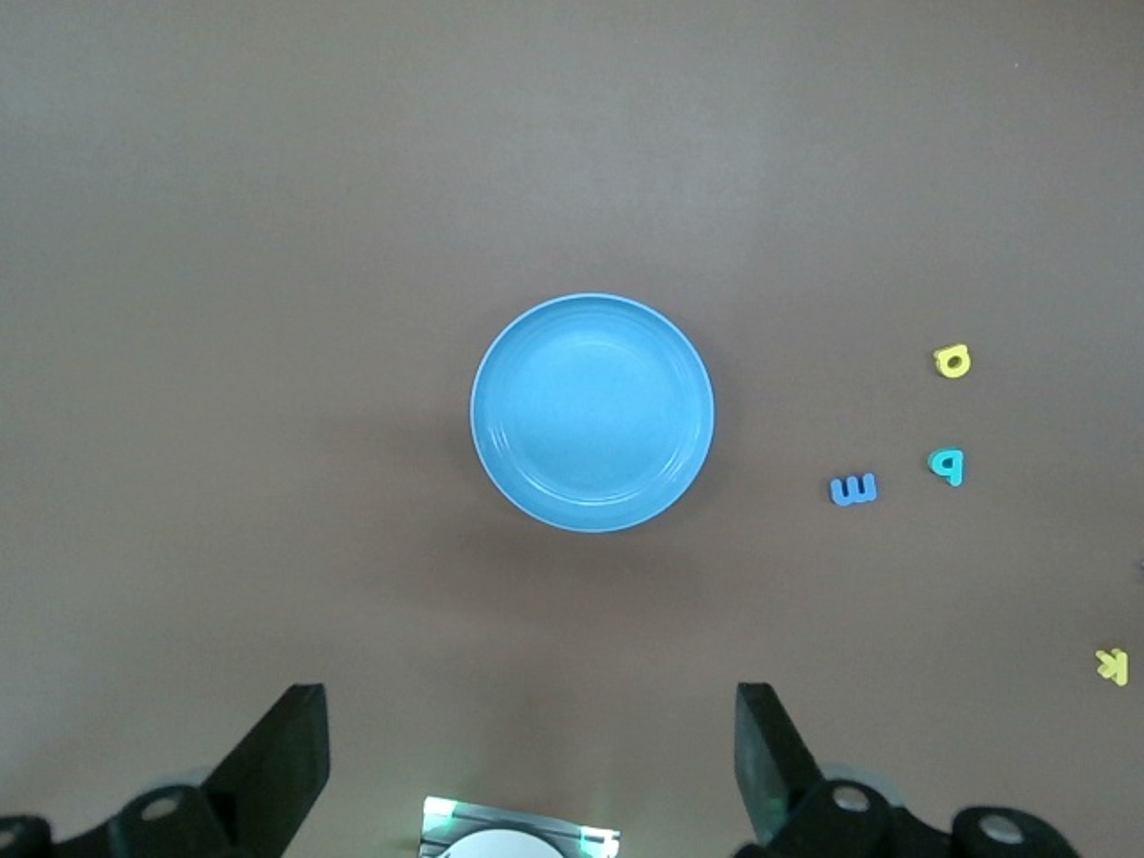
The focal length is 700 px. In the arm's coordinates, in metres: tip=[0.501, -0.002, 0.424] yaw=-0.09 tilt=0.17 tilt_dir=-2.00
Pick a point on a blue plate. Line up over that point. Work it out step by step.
Blue plate: pixel (594, 403)
Where the gripper would land: (594, 383)
Offset right in the picture ~ 0.000 m
Offset up in the picture ~ -0.016 m
Picture right, in the arm's axes = (cos(yaw), sin(yaw)) = (cos(-0.09), sin(-0.09)) = (0.996, -0.090)
Picture up, in the arm's axes = (-sin(yaw), cos(yaw)) = (0.090, 0.996)
Move = offset right * picture right + offset up * picture up = 0.000 * (0.996, -0.090) + (-0.016) * (0.090, 0.996) = (-0.001, -0.016) m
Goal = tip + move = (0.501, -0.002) + (-0.001, -0.016) = (0.500, -0.018) m
Distance to move = sqrt((-0.001)**2 + (-0.016)**2) = 0.016 m
Lined up to begin with (within 0.02 m)? 0.016 < 0.02, so yes
